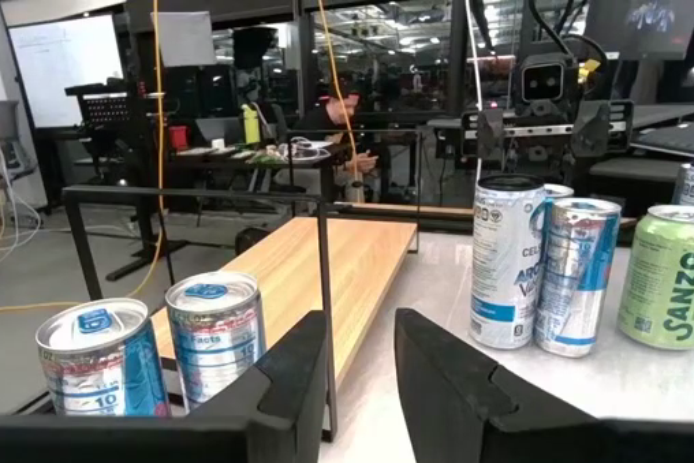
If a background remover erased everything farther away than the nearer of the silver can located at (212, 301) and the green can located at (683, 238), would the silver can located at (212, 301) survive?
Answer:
Yes.
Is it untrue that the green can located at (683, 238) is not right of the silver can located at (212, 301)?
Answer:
Yes.
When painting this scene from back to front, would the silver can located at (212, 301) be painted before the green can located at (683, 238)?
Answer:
No.
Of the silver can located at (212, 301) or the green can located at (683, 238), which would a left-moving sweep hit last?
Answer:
The silver can.
